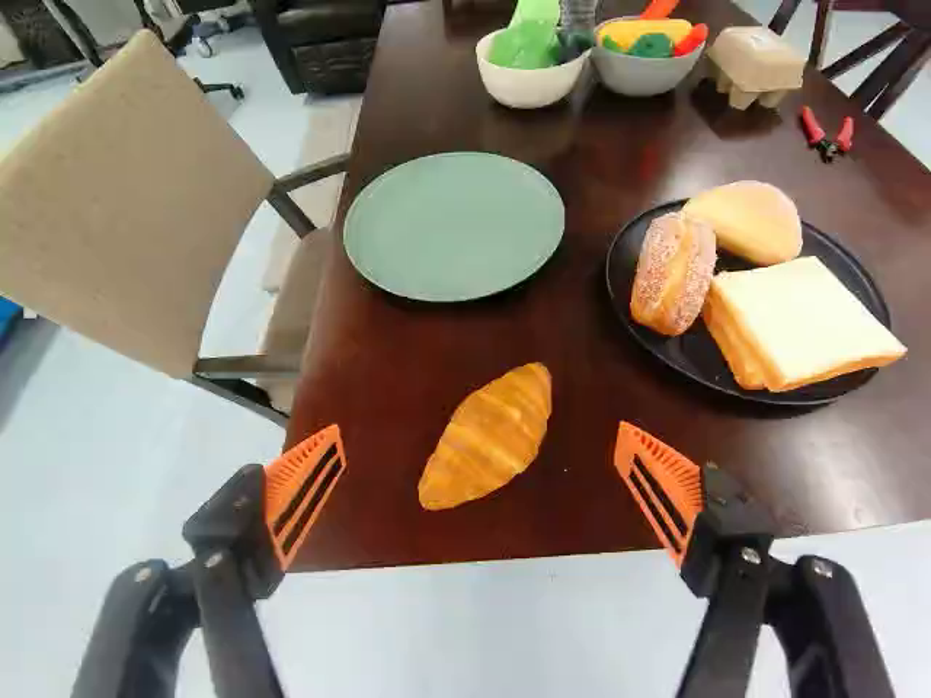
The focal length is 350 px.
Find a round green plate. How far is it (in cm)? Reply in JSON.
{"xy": [454, 227], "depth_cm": 41.3}
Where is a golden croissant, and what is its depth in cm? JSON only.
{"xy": [490, 438], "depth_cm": 24.7}
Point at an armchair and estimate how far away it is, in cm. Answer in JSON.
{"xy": [146, 188], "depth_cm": 45.2}
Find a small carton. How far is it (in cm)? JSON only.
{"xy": [758, 60], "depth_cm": 47.2}
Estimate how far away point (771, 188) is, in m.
0.32
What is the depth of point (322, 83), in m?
2.12
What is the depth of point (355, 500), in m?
0.27
